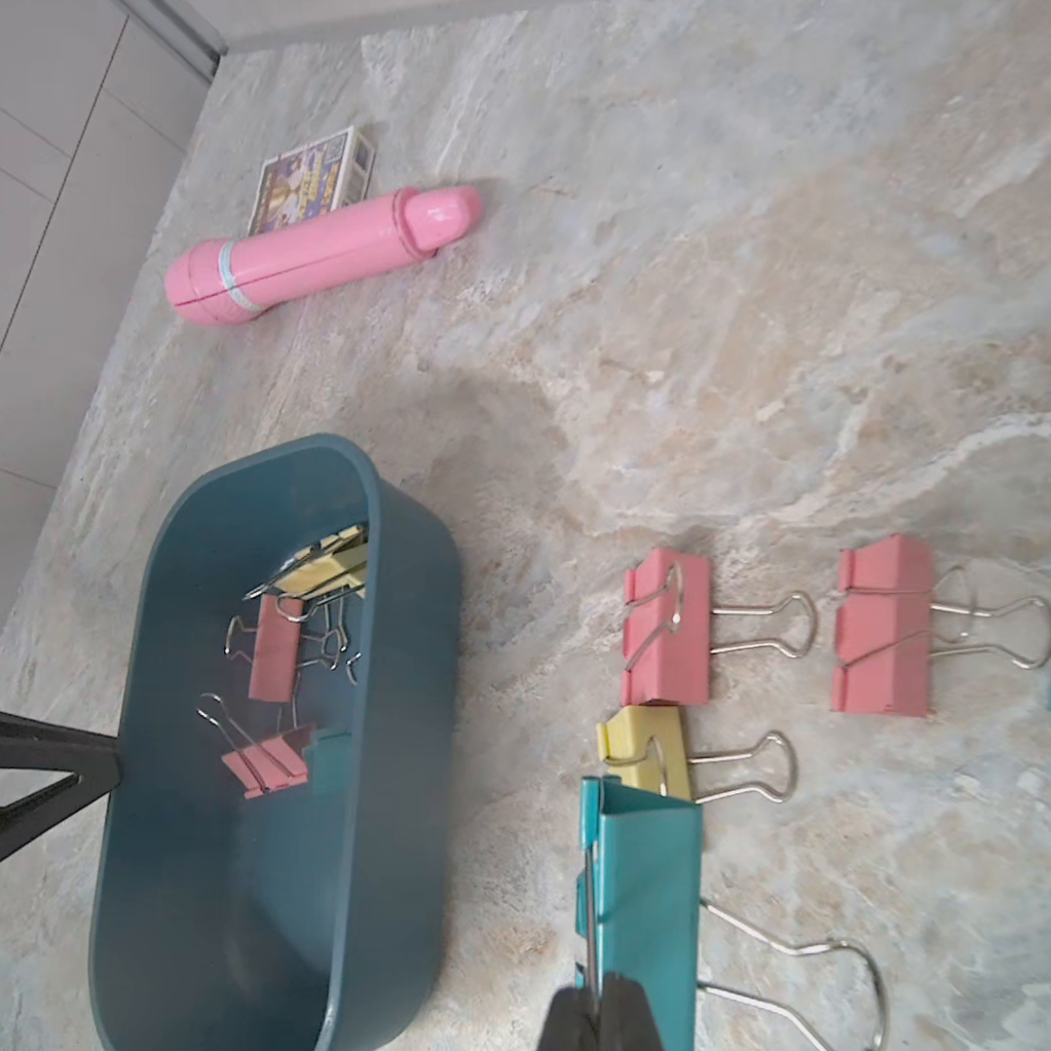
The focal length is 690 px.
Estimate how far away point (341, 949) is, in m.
0.234
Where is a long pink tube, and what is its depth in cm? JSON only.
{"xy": [228, 277], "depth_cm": 41.3}
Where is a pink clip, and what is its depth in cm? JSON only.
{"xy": [886, 572], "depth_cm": 21.1}
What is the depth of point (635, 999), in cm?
8.9
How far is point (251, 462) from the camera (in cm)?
31.0
